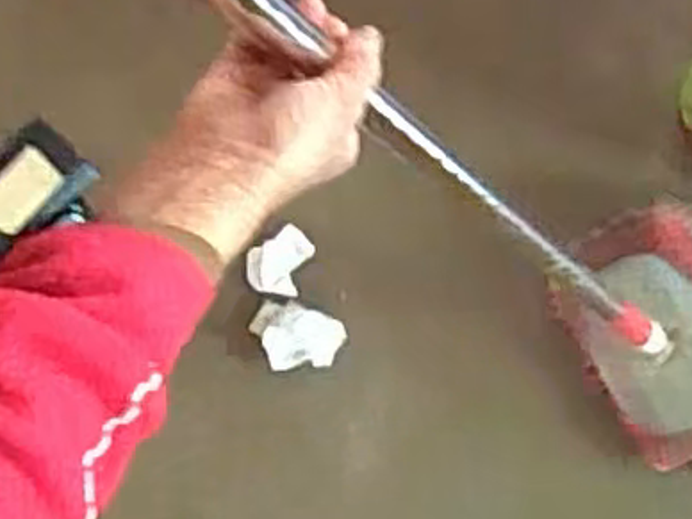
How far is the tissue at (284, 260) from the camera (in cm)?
129.7
